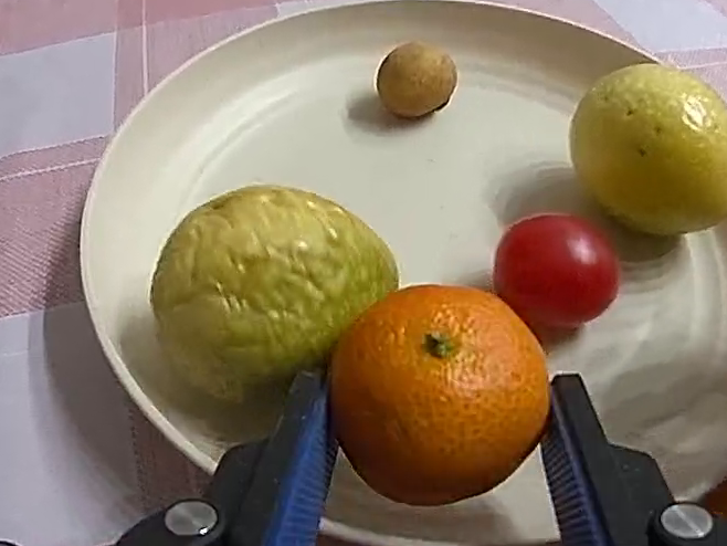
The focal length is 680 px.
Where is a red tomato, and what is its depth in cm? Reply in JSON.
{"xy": [556, 271], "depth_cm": 15.6}
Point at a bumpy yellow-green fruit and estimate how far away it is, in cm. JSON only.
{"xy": [269, 295], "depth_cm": 12.1}
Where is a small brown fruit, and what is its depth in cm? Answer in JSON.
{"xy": [415, 80], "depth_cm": 21.7}
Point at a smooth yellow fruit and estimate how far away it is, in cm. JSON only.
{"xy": [657, 148], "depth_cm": 16.9}
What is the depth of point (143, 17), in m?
0.275
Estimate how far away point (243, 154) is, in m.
0.204
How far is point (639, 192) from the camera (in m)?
0.175
